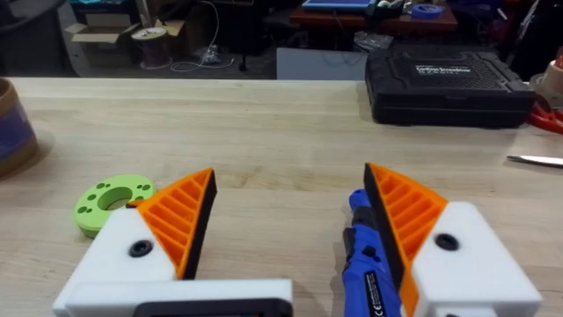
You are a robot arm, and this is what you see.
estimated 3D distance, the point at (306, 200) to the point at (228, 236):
10.2 centimetres
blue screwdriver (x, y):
(362, 255)
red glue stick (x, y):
No red glue stick in this image
